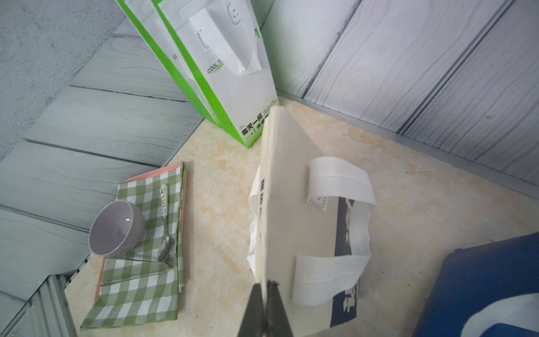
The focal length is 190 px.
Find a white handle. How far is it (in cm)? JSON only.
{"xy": [201, 20], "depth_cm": 24.0}
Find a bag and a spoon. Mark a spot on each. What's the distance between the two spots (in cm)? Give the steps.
Bag: at (214, 31), depth ≈ 25.2 cm
Spoon: at (165, 247), depth ≈ 39.5 cm
Offset across the image ≈ 34.7 cm
Depth offset = 39.5 - 25.2 = 14.3 cm
Straight-line distance = √(offset across the image² + depth offset²) = √(34.7² + 14.3²) = 37.5 cm
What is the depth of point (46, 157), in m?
0.384
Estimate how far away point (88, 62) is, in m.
0.368
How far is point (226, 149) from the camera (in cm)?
46.4
